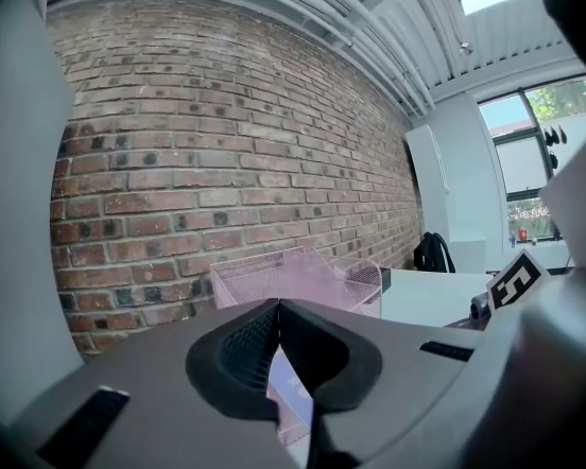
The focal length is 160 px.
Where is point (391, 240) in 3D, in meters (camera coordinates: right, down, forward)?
(0.670, 0.049, 1.016)

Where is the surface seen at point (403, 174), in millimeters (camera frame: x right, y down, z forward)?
(1045, -538, 1282)

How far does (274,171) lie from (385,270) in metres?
0.670

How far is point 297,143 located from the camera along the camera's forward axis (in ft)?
1.882

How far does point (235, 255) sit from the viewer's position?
43.9cm

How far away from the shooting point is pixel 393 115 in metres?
1.376

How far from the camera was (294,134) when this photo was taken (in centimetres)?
56.6

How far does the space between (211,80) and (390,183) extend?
4.021 feet

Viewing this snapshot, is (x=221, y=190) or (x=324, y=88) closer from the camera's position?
(x=221, y=190)

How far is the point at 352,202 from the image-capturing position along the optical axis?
762mm

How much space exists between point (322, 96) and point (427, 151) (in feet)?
4.223

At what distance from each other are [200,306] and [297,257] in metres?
0.337

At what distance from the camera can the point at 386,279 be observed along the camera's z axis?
0.696 meters

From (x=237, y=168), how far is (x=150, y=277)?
1.266 ft

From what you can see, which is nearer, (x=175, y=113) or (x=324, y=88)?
(x=175, y=113)

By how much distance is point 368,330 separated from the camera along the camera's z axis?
65 mm

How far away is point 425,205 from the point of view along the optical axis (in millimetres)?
1356

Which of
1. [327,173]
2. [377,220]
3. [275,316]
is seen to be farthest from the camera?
[377,220]

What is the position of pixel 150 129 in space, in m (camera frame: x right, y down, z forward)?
(-0.389, -0.279, 0.288)

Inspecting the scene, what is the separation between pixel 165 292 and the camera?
32.9cm

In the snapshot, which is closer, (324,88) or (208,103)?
(208,103)

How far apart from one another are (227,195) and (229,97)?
36.4 cm

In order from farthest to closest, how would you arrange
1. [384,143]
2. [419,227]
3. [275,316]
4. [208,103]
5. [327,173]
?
[419,227], [384,143], [327,173], [208,103], [275,316]
